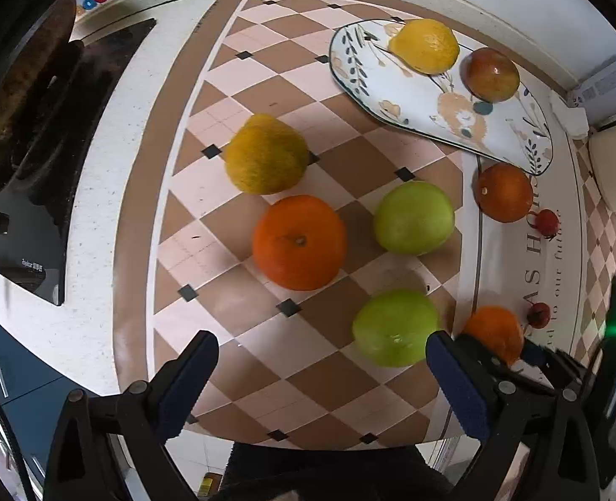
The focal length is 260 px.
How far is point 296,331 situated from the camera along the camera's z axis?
0.195m

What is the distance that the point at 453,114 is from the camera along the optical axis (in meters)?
0.204

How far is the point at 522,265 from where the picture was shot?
0.204m

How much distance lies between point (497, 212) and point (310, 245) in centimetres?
16.4

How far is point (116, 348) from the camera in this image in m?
0.188

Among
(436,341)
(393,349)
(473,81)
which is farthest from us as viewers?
(473,81)

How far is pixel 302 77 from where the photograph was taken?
0.209 metres

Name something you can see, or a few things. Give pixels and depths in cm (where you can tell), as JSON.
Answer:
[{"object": "green apple", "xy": [396, 329], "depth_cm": 15.3}, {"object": "lemon", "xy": [424, 46], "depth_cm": 16.2}, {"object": "reddish apple", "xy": [492, 73], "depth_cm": 16.0}, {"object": "oval patterned plate", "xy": [402, 105], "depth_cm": 20.2}, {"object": "black cooktop", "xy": [36, 206]}, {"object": "yellowish citrus", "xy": [265, 153], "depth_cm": 14.9}]

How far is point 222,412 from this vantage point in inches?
7.41

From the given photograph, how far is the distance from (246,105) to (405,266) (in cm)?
20.0

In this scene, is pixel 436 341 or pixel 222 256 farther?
pixel 222 256

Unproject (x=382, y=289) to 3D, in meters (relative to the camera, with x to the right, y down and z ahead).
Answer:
(0.059, 0.031, 0.199)

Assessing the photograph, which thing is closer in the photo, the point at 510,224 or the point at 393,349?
the point at 393,349

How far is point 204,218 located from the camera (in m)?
0.199

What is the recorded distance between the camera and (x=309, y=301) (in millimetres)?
197

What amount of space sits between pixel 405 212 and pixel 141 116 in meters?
0.271

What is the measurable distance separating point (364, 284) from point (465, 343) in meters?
0.097

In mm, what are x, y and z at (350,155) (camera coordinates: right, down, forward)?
(35, -80, 205)
